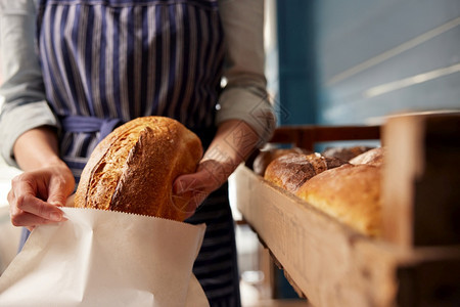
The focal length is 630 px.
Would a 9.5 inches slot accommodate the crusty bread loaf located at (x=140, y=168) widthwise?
yes

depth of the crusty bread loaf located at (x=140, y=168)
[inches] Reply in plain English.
32.9 inches or so.

